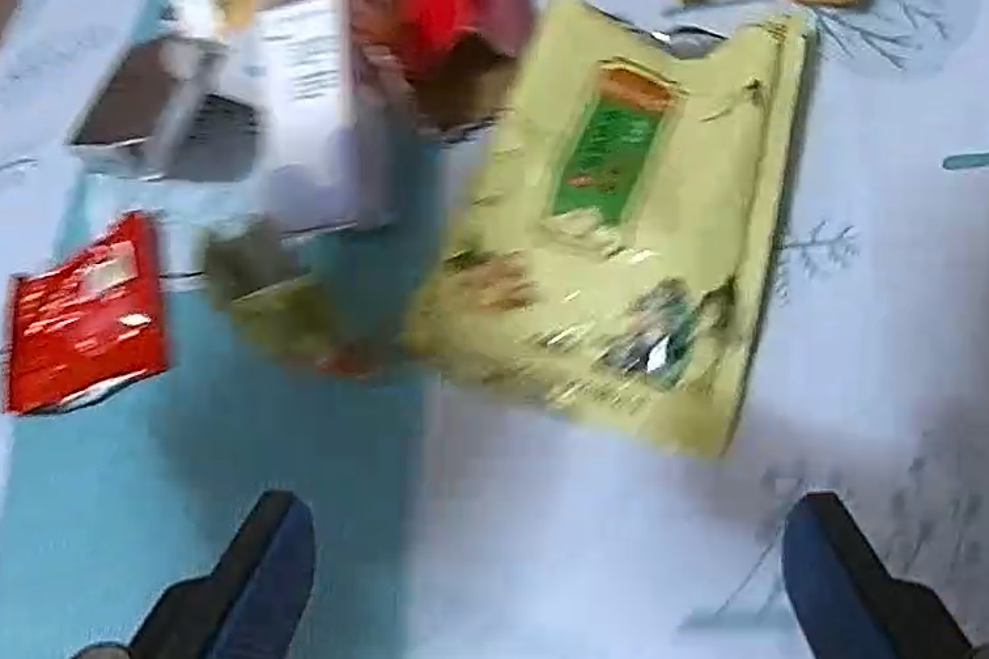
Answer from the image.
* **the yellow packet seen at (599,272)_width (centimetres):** 10
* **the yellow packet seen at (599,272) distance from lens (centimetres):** 24
